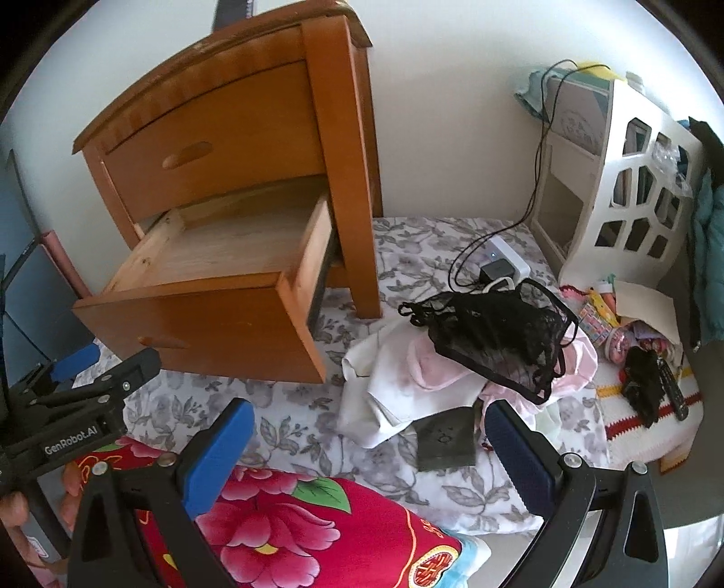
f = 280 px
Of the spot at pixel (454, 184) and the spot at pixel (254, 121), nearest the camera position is the spot at pixel (254, 121).
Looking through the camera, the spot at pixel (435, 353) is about 12.2 inches away.
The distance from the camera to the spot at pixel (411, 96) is 18.7 inches.
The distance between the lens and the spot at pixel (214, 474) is 2.9 inches.
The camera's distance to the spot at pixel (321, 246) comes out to 12.2 inches.
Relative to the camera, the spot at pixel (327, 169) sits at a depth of 11.5 inches.
